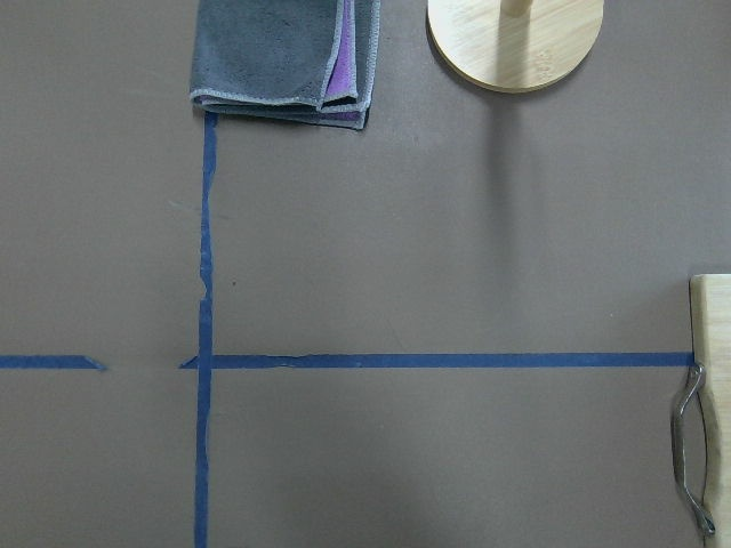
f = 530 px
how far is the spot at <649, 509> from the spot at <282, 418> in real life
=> ~26.9 cm
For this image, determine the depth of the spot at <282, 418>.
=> ~38.5 cm
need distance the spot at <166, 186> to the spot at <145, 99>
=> ~7.0 cm
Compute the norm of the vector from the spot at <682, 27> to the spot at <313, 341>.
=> ~36.5 cm
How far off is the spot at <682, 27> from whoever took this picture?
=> ~39.7 cm
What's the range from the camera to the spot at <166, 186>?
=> ~40.0 cm
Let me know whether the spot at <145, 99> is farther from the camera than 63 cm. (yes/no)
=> no
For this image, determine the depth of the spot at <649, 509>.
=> ~37.4 cm
